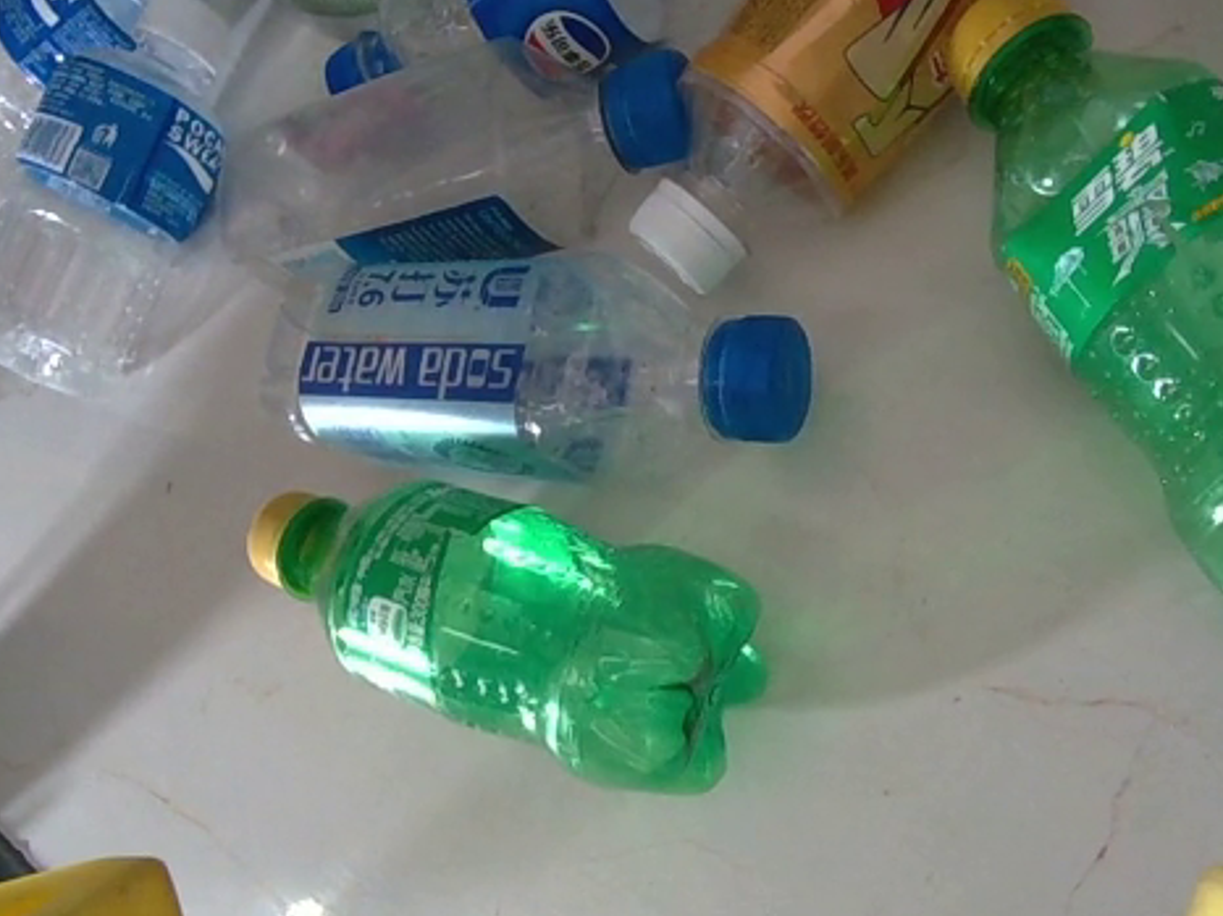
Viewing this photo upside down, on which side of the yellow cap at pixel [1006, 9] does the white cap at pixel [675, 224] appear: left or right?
right
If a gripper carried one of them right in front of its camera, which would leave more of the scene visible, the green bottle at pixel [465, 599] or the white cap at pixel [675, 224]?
the white cap
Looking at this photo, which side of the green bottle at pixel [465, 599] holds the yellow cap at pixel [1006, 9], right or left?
right
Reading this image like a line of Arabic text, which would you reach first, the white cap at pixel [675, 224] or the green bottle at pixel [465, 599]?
the white cap
